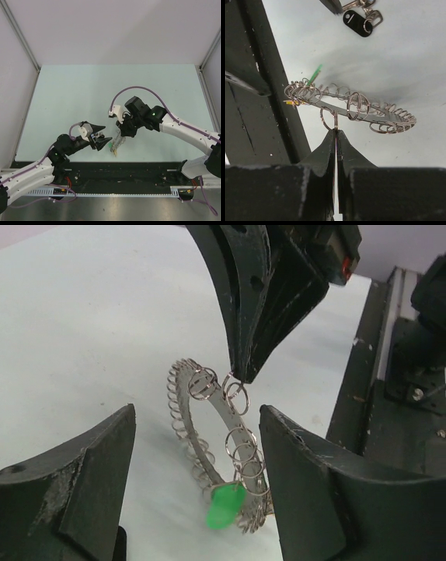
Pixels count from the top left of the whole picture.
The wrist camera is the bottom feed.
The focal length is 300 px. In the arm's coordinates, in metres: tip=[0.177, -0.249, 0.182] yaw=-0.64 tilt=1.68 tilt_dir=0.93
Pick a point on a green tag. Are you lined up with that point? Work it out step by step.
Green tag: at (224, 508)
Spot straight below the gripper: (189, 535)
Error right in the picture ≈ 0.026 m
Error up in the picture ≈ -0.001 m
Picture right, in the arm's axes = (cos(yaw), sin(yaw)) = (cos(-0.64), sin(-0.64)) = (0.802, -0.597)
Picture up, in the arm's axes = (-sin(yaw), cos(yaw)) = (0.597, 0.802)
Move = error right × picture right + error up × picture up = 0.026 × (0.802, -0.597) + (-0.001) × (0.597, 0.802) = (0.020, -0.016) m
New position = tip + move = (0.177, -0.249) + (0.020, -0.016) = (0.197, -0.265) m
Distance to move = √(0.020² + (-0.016)²) = 0.026 m
Lined up (within 0.02 m)? 0.026 ≥ 0.02, so no
